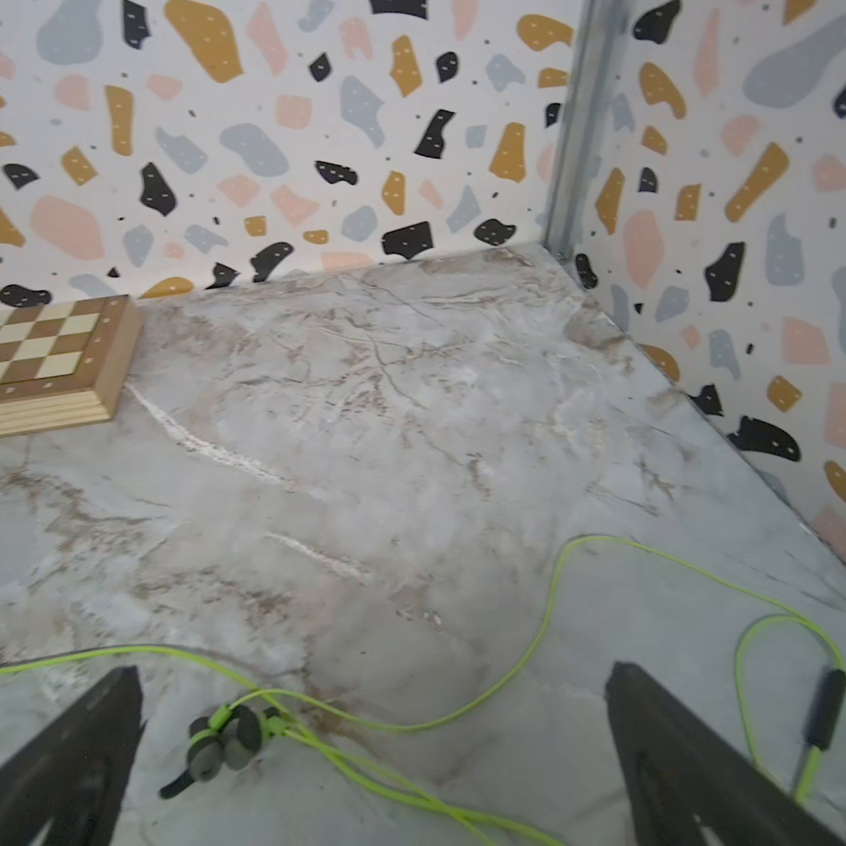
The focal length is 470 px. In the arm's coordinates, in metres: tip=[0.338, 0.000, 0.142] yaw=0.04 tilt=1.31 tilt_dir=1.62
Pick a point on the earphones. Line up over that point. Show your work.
Earphones: pixel (226, 741)
Spot straight below the gripper: (395, 833)
Gap right in the image ≈ -0.070 m
Gap up in the image ≈ 0.027 m
Image right, in the arm's axes = (cos(yaw), sin(yaw)) = (cos(0.04), sin(0.04)) = (0.999, 0.040)
Image up, in the arm's axes = (-sin(yaw), cos(yaw)) = (-0.040, 0.999)
Move = gap right × image right + gap up × image up = -0.070 × (0.999, 0.040) + 0.027 × (-0.040, 0.999) = (-0.071, 0.024) m
Target = tip + move = (0.338, 0.000) + (-0.071, 0.024) = (0.267, 0.024) m
Length of the move = √((-0.071)² + 0.024²) = 0.075 m
Lined up to begin with (within 0.02 m)? 0.075 ≥ 0.02, so no
